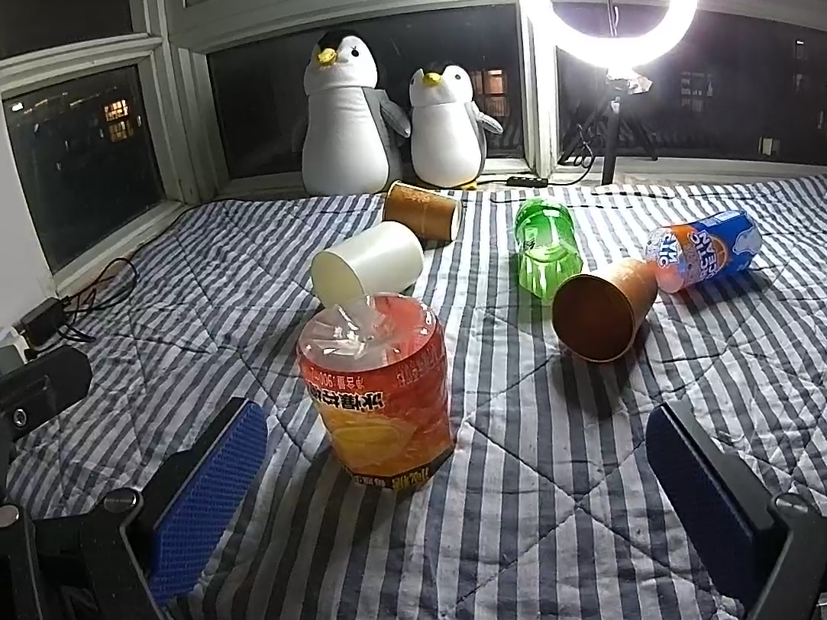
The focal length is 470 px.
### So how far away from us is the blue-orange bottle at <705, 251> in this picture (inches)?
Roughly 16.1 in from the viewpoint.

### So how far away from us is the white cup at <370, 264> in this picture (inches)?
Roughly 16.7 in from the viewpoint.

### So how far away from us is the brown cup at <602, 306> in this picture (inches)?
Roughly 14.4 in from the viewpoint.

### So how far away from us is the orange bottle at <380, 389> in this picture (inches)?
Roughly 9.1 in from the viewpoint.

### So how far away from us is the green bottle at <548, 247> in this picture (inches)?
Roughly 16.8 in from the viewpoint.

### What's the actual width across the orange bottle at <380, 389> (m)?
Best guess: 0.076 m.

